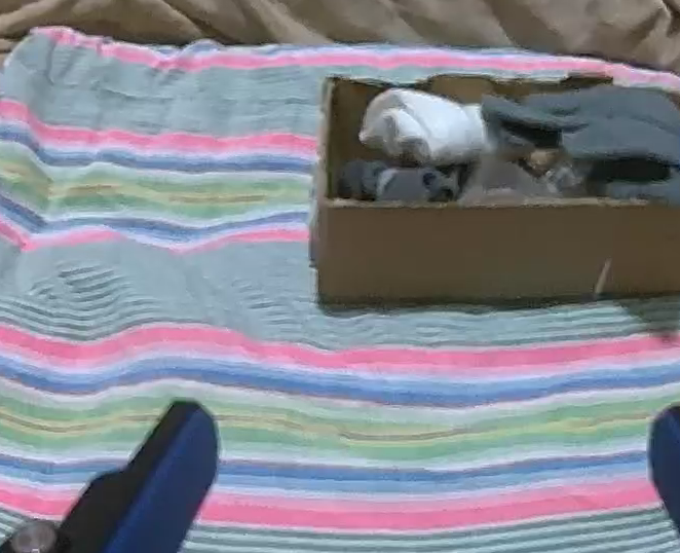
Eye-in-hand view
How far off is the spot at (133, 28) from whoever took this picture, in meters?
0.509 meters
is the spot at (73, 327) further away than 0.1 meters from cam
yes
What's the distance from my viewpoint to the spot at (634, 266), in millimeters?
294 millimeters
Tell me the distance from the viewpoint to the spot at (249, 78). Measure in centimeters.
44.5 centimeters
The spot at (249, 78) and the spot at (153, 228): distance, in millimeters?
139 millimeters
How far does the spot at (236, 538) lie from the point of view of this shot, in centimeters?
23.4 centimeters
